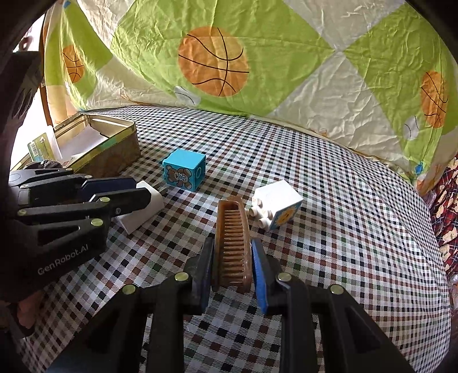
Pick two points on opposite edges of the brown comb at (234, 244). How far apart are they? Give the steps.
Physical size: about 2.4 cm
Edges: (214, 244), (251, 245)
Size in the image = sqrt((251 - 214)^2 + (245 - 244)^2) = 37 px
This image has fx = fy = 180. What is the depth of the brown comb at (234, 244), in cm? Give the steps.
Distance = focal length * physical size / size in the image = 180 * 2.4 / 37 = 11.7 cm
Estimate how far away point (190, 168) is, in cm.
17.2
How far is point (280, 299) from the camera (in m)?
0.066
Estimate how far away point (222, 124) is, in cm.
32.8
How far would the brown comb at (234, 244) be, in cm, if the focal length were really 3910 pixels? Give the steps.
Distance = focal length * physical size / size in the image = 3910 * 2.4 / 37 = 253.6 cm
